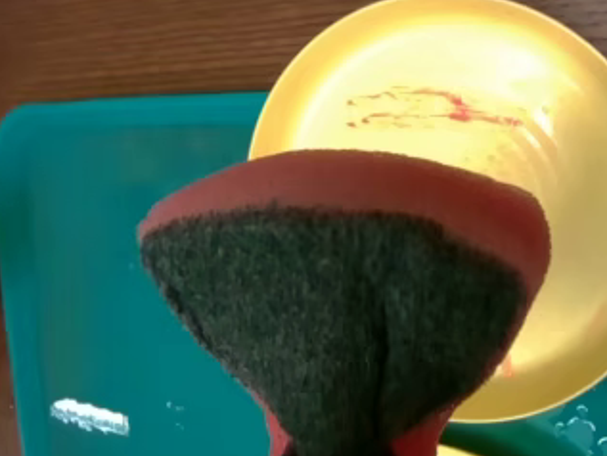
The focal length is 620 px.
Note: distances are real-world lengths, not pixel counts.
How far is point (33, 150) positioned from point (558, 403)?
0.350 meters

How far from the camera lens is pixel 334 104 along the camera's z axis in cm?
28.7

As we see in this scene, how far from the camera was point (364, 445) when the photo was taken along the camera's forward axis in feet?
0.259

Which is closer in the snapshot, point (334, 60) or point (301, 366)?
point (301, 366)

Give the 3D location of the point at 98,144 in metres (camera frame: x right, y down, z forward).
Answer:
(-0.125, -0.051, 0.391)

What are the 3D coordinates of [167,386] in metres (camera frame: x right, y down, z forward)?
(-0.085, 0.100, 0.394)

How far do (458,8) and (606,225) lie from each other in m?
0.102

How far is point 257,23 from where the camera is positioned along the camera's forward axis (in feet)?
1.066

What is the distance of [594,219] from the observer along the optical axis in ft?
0.794

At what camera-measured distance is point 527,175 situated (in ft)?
0.840

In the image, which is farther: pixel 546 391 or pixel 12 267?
pixel 12 267

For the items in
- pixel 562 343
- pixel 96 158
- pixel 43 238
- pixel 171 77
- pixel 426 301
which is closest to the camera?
pixel 426 301

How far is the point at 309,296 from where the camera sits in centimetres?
7.9

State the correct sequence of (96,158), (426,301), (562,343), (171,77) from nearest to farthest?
(426,301)
(562,343)
(171,77)
(96,158)

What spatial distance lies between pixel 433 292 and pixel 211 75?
0.945ft

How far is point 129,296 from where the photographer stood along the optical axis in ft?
1.307

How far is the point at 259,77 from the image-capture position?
32.9cm

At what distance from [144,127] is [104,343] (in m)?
0.148

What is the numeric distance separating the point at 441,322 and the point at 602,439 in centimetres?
23.4

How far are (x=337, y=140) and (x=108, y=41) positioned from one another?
0.171 metres

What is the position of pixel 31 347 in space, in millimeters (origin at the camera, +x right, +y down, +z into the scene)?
(-192, 85, 448)

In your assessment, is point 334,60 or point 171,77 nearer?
point 334,60

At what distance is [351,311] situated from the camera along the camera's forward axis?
0.078 metres
